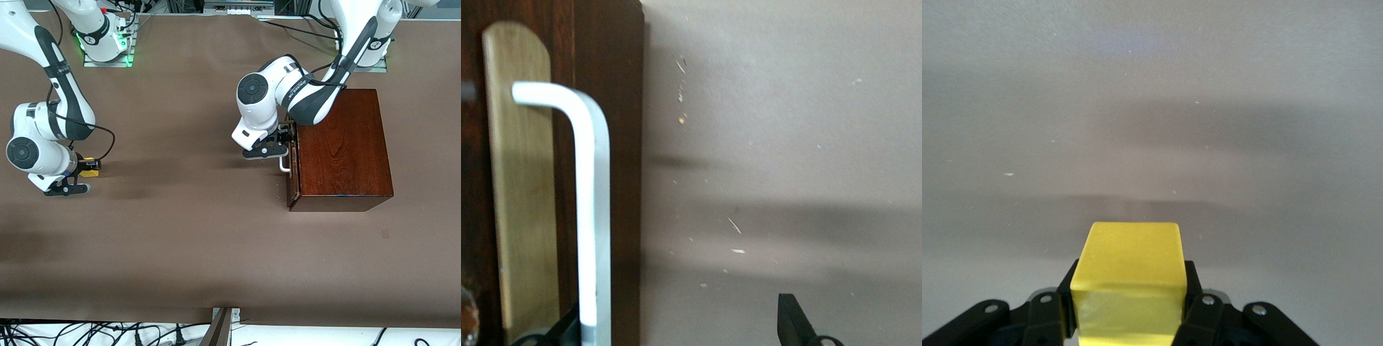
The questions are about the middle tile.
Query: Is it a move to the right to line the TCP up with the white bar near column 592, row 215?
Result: Nope.
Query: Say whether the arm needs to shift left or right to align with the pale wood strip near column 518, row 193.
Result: left
